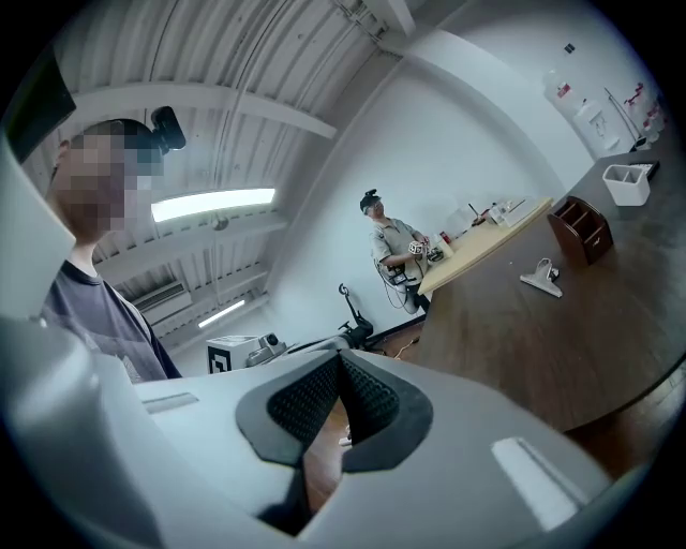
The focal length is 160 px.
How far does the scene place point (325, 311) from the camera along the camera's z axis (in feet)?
10.684

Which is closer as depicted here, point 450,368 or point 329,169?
point 450,368

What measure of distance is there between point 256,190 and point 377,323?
2544 mm

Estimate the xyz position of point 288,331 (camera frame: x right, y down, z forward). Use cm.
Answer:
(-157.6, 179.4, 453.1)

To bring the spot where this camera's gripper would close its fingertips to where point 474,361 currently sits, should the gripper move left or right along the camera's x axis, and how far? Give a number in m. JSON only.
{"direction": "right", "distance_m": 0.327}

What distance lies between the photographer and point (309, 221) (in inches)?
101.86

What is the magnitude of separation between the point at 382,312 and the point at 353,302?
52.7cm

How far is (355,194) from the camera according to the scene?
79.95 inches

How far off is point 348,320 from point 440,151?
287.8cm

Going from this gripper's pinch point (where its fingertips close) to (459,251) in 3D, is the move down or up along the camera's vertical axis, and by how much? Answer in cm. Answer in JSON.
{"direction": "up", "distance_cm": 20.7}

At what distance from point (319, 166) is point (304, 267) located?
1779mm

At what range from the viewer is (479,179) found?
122.0 centimetres

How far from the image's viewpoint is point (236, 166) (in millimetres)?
1508

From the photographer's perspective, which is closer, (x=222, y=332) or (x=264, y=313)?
(x=222, y=332)

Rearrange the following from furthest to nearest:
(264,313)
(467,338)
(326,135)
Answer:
(264,313), (326,135), (467,338)

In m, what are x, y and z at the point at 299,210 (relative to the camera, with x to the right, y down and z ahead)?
(-0.695, -0.997, 2.527)

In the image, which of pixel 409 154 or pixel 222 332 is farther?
pixel 222 332

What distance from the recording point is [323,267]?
2.819 metres

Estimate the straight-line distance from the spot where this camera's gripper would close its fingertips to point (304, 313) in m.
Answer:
3.814

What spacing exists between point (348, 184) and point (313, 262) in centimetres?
144.9

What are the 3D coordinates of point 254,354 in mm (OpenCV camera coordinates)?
(-113, 107, 182)

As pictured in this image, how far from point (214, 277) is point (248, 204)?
1822 mm

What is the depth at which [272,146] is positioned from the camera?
1.613 meters

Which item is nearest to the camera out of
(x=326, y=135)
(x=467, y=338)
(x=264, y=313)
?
(x=467, y=338)

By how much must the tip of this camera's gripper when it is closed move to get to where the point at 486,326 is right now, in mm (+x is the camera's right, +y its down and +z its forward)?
(413, 103, 250)

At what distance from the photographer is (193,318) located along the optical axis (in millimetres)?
3119

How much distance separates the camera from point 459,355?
356mm
